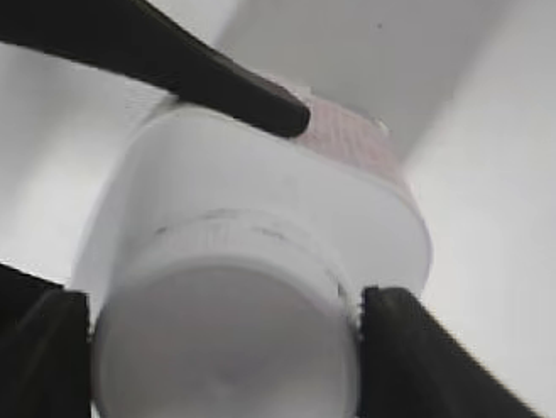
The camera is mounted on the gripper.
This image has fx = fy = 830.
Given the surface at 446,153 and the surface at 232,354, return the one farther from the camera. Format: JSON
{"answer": "surface at 446,153"}
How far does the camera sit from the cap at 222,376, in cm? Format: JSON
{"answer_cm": 11.8}
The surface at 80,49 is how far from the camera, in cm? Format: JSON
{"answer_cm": 14.2}
